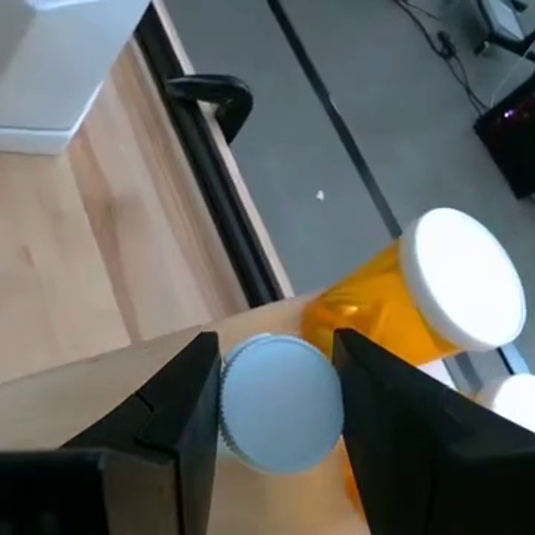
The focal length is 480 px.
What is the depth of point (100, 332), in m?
0.31
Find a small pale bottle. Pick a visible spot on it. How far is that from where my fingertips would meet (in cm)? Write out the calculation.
Where the fingertips would meet: at (283, 351), depth ~ 10.9 cm
Small pale bottle: at (277, 399), depth ~ 9.7 cm
Forward = object depth - fingertip depth = 9.7 - 10.9 = -1.2 cm
Right of the fingertips ~ -0.2 cm
Down from the fingertips ~ 0.8 cm
Total distance = sqrt(forward**2 + right**2 + down**2) = sqrt((-1.2)**2 + (-0.2)**2 + 0.8**2) = 1.5 cm
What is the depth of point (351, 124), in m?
2.02
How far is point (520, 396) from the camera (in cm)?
13.1
